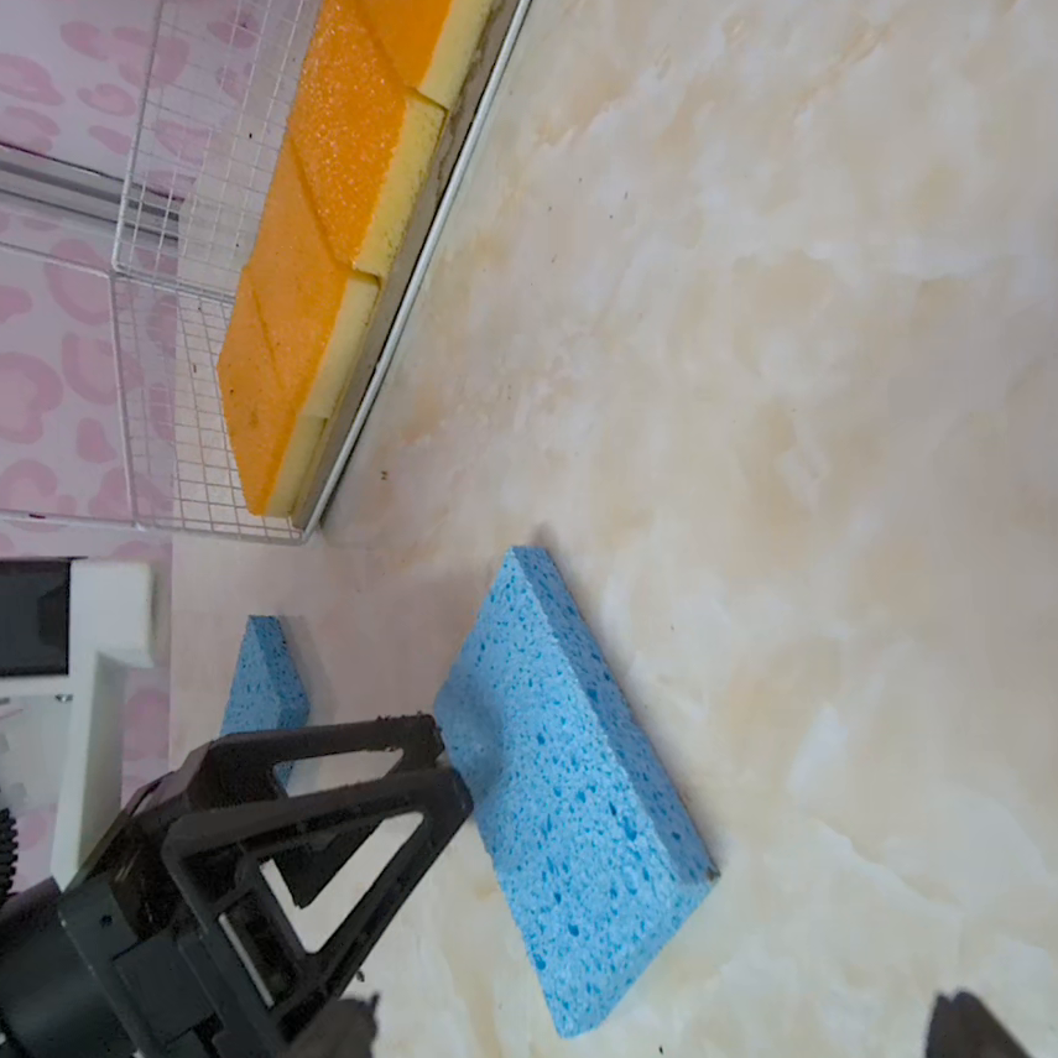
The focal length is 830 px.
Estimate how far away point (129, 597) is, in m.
0.242
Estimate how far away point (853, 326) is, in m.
0.191
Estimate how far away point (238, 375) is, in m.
0.449
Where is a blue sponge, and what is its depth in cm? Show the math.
Pixel: (606, 871)
Edge pixels: (493, 584), (644, 970)
Apparent size = √((644 − 493)² + (970 − 584)²) = 414 px
Physical size ≈ 12.0 cm
Depth = focal length × physical size ÷ apparent size = 830 × 12.0 ÷ 414 = 24.1 cm
